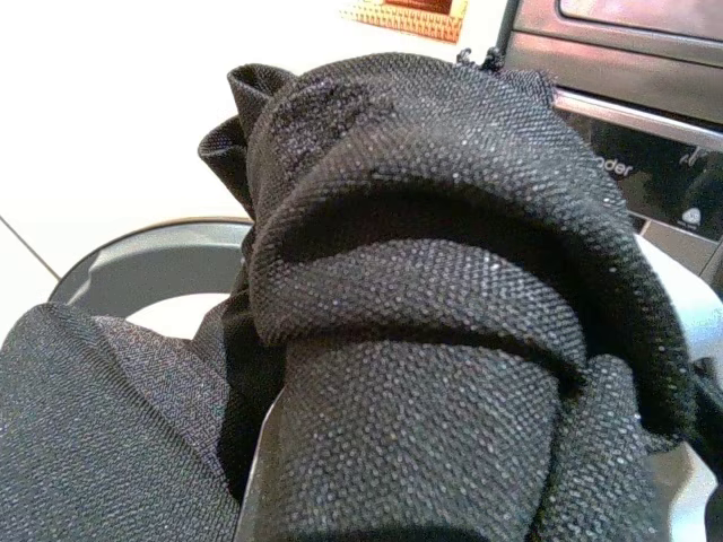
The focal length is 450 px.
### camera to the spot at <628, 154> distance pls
28.8 cm.

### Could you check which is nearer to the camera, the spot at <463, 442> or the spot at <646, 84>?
The spot at <463, 442>.

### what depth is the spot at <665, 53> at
26.3 cm.

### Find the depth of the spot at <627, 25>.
27.0 cm.

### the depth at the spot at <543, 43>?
30.1 cm.

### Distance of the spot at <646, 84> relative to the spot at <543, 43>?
7.2 cm.

